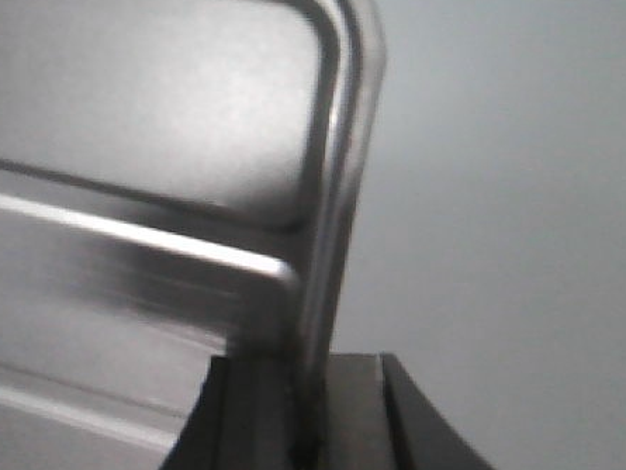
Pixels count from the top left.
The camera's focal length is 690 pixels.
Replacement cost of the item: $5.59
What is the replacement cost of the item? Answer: $5.59
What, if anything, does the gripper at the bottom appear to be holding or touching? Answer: Seemingly the rim of the silver object
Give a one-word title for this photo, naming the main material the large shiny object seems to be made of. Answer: Metal
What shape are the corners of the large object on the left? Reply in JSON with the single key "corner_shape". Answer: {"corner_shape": "rounded"}
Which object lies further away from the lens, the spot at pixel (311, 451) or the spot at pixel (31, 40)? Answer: The spot at pixel (31, 40)
